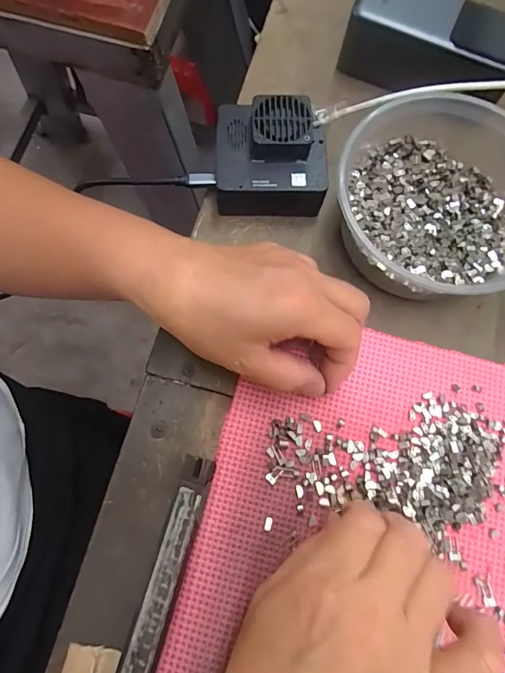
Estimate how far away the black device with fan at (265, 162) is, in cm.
29.8
